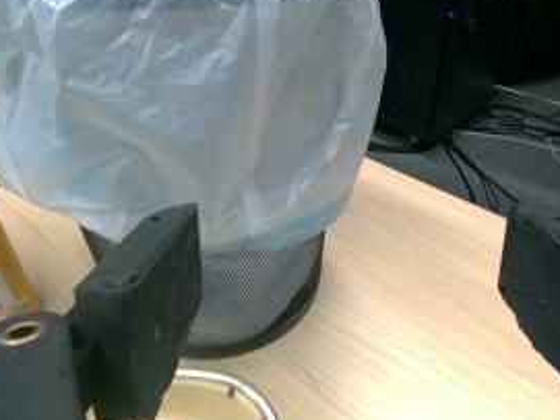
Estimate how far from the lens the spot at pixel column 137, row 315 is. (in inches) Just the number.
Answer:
2.7
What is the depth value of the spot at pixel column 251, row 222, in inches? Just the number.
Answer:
10.1
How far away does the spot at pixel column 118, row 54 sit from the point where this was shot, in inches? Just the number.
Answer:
7.5
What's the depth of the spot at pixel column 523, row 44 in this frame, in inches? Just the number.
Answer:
79.9
